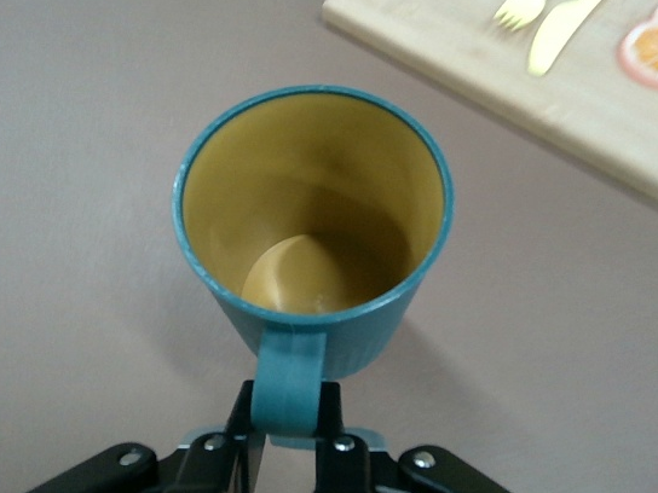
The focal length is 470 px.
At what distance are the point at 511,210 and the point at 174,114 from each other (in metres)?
0.23

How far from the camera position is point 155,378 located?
0.781 feet

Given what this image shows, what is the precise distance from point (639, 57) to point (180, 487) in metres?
0.36

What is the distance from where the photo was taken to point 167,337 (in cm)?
24.8

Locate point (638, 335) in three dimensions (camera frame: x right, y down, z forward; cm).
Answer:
(15.9, 4.6, 24.2)

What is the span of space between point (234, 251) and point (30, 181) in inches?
7.91

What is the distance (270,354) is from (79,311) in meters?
0.18

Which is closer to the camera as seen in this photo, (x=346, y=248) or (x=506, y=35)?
(x=346, y=248)

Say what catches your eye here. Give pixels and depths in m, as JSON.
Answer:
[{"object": "thin handle", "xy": [289, 378], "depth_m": 0.123}]

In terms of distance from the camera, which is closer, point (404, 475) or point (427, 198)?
point (404, 475)

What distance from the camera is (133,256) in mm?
273

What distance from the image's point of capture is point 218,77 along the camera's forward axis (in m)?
0.34

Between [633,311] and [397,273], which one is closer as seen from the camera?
[397,273]

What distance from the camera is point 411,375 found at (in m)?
0.24

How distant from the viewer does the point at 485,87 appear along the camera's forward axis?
1.016 feet

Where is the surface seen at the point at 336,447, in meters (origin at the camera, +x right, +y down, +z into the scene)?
(0.002, 0.051, 0.117)

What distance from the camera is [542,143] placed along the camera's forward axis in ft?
1.00

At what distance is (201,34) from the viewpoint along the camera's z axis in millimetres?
367
